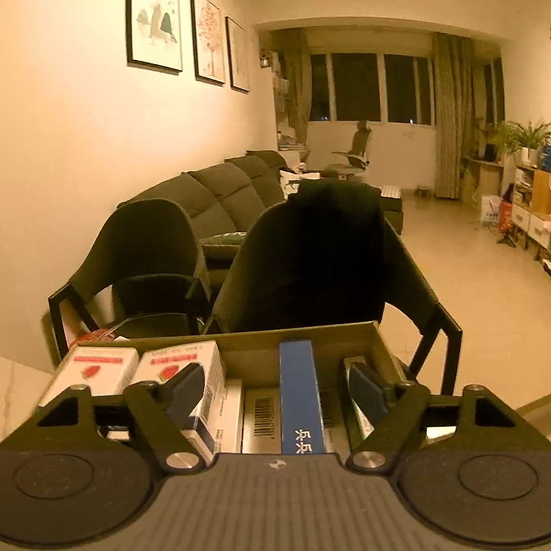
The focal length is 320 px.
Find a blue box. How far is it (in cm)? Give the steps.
Position in the image: (300, 404)
Endpoints: (280, 399), (319, 396)
Size in the image = sqrt((319 - 280)^2 + (399 - 396)^2) = 39 px
Real size ≈ 2.2 cm
Distance = focal length * real size / size in the image = 320 * 2.2 / 39 = 18.1 cm
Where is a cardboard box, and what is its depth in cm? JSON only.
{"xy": [105, 370], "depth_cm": 19.6}
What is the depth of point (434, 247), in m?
2.475
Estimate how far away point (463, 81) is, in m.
3.042
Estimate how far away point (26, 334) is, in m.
0.713
